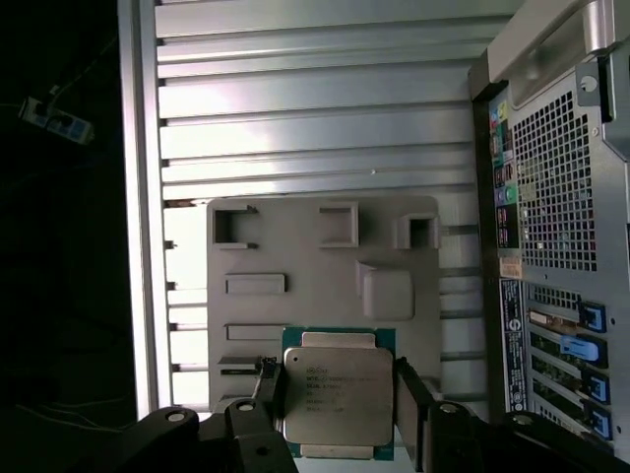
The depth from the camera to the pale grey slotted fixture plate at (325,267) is 365 millimeters.
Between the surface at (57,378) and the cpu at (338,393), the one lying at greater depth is the surface at (57,378).
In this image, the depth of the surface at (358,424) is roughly 150 millimeters.
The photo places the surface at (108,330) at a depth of 1215 millimeters.
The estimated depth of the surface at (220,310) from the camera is 369 millimeters.
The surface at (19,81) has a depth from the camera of 1223 millimeters.
